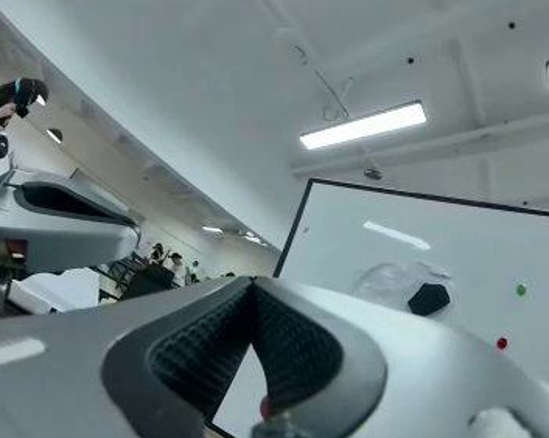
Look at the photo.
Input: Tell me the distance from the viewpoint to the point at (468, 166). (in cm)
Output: about 259.3 cm
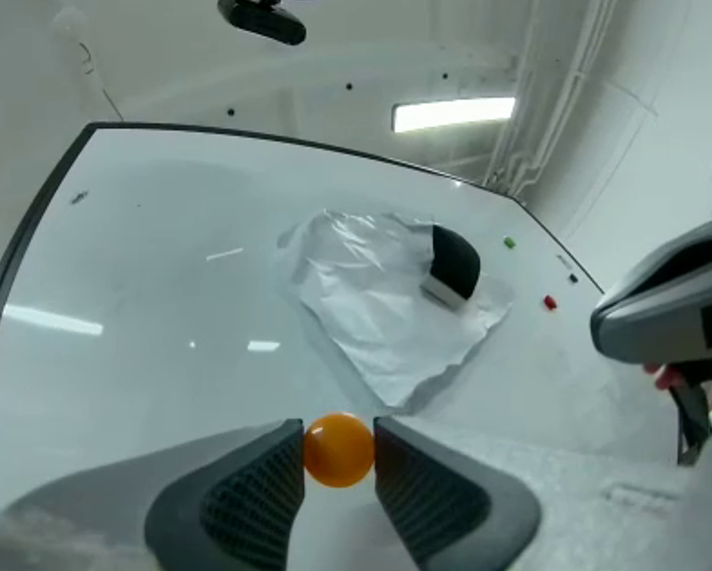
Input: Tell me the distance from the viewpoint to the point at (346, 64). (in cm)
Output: about 197.2 cm
